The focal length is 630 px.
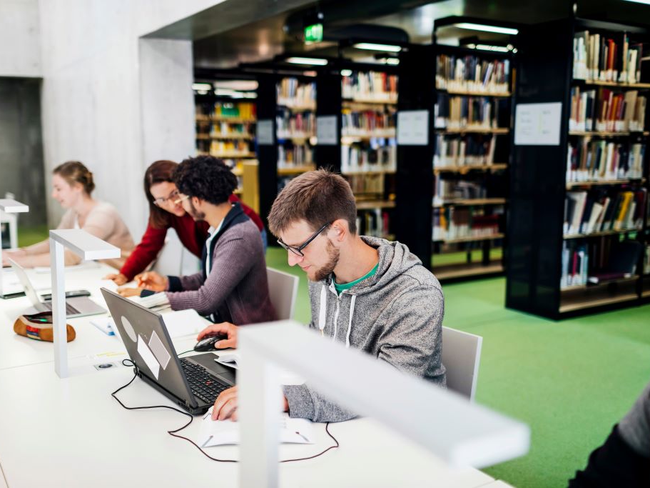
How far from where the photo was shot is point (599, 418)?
3080mm

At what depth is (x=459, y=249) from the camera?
664 centimetres

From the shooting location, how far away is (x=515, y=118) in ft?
16.1

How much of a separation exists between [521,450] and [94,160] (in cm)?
609

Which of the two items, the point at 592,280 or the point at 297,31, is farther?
the point at 297,31

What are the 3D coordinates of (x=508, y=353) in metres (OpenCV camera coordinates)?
(1.19, 0.71, 4.07)

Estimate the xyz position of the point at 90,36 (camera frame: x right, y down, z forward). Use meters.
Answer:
(-2.20, -1.94, 5.83)

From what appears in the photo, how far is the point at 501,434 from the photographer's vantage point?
53 centimetres

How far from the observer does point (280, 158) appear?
26.3 feet

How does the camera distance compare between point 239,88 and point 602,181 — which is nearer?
point 602,181

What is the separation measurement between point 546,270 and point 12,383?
4.00m

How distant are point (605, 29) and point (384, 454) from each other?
4441mm

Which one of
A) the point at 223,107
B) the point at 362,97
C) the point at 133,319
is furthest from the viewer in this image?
the point at 223,107

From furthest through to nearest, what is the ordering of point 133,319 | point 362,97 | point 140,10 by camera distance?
point 362,97, point 140,10, point 133,319

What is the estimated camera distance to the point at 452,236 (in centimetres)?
632

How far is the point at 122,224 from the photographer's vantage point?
12.7 ft

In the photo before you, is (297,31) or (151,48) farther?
(297,31)

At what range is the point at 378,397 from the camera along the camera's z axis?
59 cm

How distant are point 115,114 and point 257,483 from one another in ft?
16.6

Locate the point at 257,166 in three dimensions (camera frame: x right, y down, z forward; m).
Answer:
(-0.95, -1.09, 8.85)

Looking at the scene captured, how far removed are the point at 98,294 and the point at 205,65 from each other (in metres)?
9.80

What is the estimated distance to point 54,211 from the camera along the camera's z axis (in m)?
8.35

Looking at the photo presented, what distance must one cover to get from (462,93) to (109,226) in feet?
12.3
